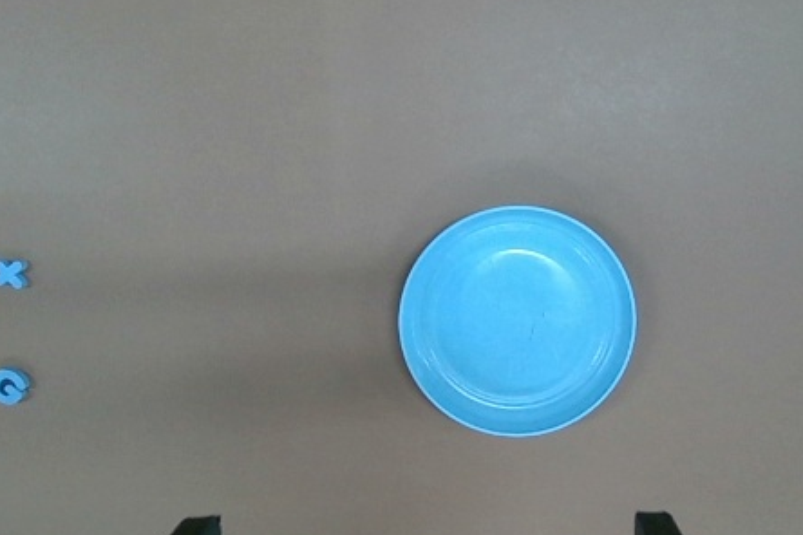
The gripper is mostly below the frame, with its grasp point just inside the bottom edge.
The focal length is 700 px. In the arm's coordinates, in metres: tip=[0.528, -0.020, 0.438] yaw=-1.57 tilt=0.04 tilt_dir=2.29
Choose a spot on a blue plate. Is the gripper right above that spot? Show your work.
Blue plate: at (516, 319)
Where the gripper would land: (470, 270)
Offset right in the picture ≈ 0.038 m
Offset up in the picture ≈ -0.042 m
Picture right, in the arm's axes = (cos(yaw), sin(yaw)) = (cos(-1.57), sin(-1.57)) = (0.001, -1.000)
Picture up, in the arm's axes = (-sin(yaw), cos(yaw)) = (1.000, 0.001)
Move = offset right × picture right + offset up × picture up = 0.038 × (0.001, -1.000) + (-0.042) × (1.000, 0.001) = (-0.042, -0.038) m
Goal = tip + move = (0.528, -0.020) + (-0.042, -0.038) = (0.486, -0.058) m
Distance to move = √((-0.042)² + (-0.038)²) = 0.057 m
Lined up (within 0.02 m)? 0.057 ≥ 0.02, so no
